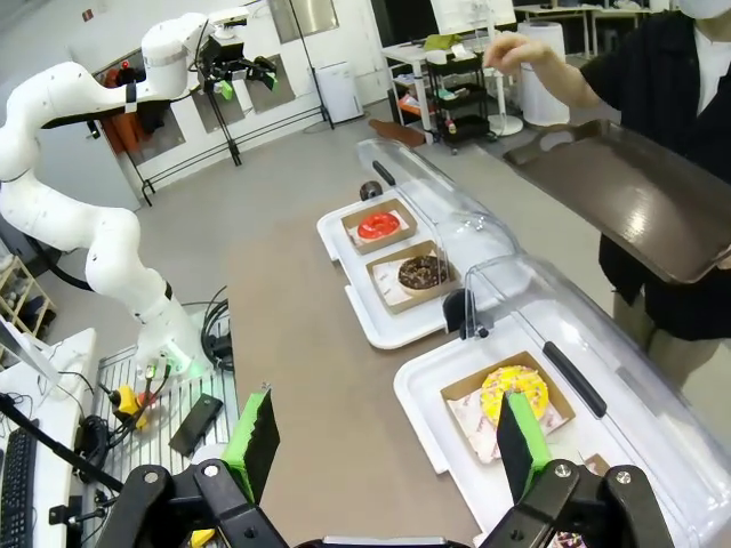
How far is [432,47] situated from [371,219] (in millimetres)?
2494

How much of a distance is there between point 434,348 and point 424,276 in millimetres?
153

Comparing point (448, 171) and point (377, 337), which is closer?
point (377, 337)

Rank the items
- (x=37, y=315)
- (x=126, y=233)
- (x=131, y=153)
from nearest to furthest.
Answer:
(x=126, y=233) < (x=37, y=315) < (x=131, y=153)

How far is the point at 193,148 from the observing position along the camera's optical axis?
3.652 metres

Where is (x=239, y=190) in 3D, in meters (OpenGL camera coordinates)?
(-1.014, 0.731, -3.166)

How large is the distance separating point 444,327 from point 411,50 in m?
3.047

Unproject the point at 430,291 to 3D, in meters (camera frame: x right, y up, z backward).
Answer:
(0.108, -0.017, -0.714)

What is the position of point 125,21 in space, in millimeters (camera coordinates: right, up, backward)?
(-2103, 2269, -2693)

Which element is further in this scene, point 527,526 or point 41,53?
point 41,53

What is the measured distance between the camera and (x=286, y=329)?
0.772 m

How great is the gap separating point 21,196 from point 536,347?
2.998ft

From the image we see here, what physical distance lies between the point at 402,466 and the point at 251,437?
0.462 meters

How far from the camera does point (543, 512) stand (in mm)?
77

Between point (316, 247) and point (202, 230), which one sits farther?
point (202, 230)

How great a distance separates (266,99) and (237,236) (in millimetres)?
1832

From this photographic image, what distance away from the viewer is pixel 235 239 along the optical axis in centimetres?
260.4

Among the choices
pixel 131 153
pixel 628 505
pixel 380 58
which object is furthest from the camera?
pixel 380 58

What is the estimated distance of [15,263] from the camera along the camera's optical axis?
2204 mm

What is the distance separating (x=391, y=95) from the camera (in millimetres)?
3418

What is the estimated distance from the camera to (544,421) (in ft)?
1.667

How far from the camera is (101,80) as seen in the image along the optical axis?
287.9cm

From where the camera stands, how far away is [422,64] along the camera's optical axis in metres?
2.754
